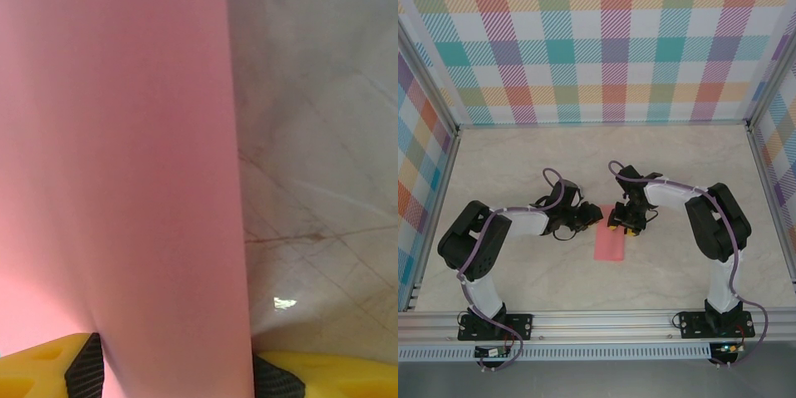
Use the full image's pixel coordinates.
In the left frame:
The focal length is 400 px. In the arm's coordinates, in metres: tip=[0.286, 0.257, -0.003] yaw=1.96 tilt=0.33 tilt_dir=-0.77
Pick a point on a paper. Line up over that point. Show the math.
Paper: at (66, 142)
Spot straight below the gripper: (187, 352)
Offset right in the picture ≈ -0.022 m
Offset up in the picture ≈ 0.052 m
Picture right, in the arm's axes = (cos(yaw), sin(yaw)) = (cos(1.96), sin(1.96)) = (-0.379, 0.925)
Picture up, in the arm's axes = (-sin(yaw), cos(yaw)) = (-0.925, -0.379)
Move = offset right * picture right + offset up * picture up = -0.022 * (-0.379, 0.925) + 0.052 * (-0.925, -0.379) = (-0.040, -0.040) m
Target = tip + move = (0.286, 0.257) + (-0.040, -0.040) = (0.246, 0.217) m
Length of the move = sqrt((-0.040)^2 + (-0.040)^2) = 0.057 m
Lined up before the move (within 0.02 m)? 0.057 >= 0.02, so no
